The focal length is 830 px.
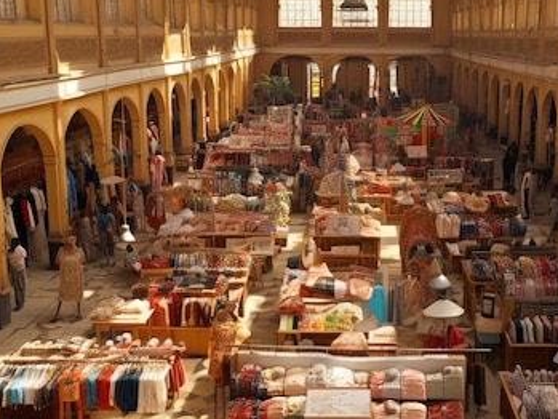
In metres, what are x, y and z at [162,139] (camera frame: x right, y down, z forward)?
(-4.11, -2.47, 29.78)

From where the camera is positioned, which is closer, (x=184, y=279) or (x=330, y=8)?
(x=184, y=279)

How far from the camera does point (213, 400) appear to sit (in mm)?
13076

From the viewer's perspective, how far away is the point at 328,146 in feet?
95.3

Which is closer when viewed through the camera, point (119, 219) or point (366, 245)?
point (366, 245)

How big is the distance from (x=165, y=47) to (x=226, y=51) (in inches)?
489

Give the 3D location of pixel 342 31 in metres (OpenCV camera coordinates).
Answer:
(3.96, -11.07, 50.85)

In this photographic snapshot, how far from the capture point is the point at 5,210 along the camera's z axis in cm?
1847

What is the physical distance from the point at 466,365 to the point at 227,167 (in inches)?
587

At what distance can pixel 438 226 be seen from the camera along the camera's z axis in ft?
64.2

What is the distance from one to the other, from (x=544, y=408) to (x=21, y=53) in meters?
12.5

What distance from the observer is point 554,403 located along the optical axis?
408 inches

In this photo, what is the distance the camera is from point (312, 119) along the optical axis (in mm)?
38530

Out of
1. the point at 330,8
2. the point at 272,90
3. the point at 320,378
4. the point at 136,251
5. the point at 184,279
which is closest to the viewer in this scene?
the point at 320,378

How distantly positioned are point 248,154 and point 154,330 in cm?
1320

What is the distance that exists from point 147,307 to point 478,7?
31691 mm

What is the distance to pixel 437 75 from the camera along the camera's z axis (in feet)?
170

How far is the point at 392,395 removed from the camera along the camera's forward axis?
10.9 m

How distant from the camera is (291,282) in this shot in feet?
50.9

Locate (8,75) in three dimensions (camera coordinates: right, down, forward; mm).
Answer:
(-5246, -2612, 16631)

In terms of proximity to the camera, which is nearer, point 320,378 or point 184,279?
point 320,378

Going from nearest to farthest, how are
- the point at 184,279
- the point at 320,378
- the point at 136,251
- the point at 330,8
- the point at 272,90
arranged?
1. the point at 320,378
2. the point at 184,279
3. the point at 136,251
4. the point at 272,90
5. the point at 330,8

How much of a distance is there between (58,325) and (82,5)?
9.26 m
